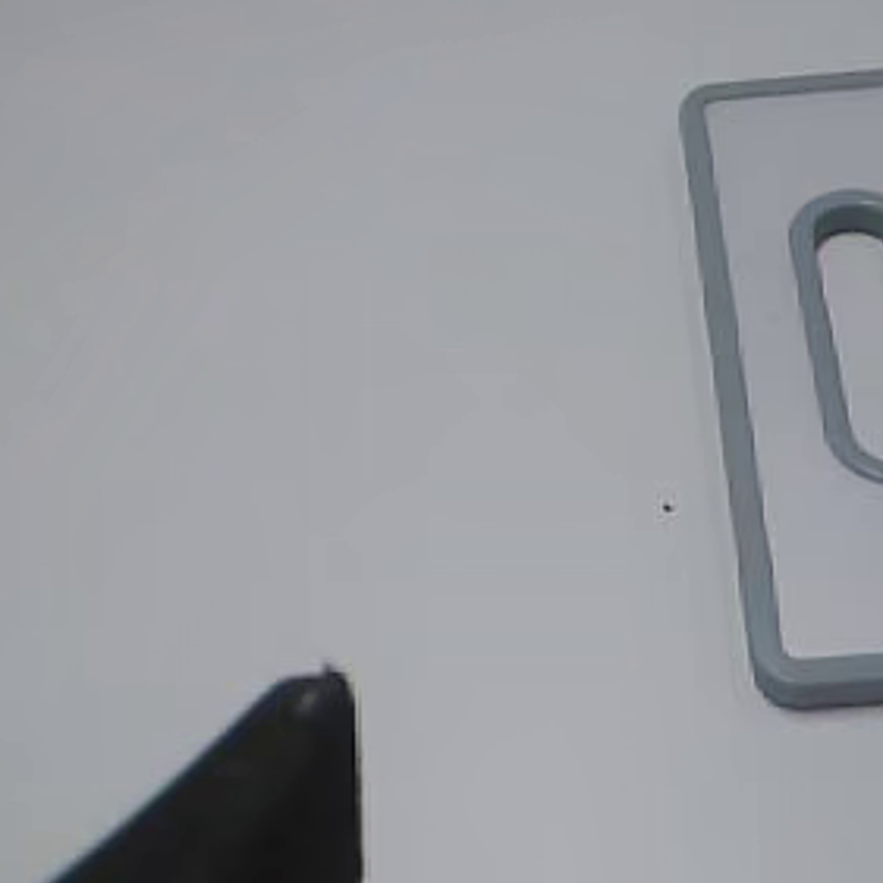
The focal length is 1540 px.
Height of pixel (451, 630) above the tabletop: 0 millimetres
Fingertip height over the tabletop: 227 millimetres
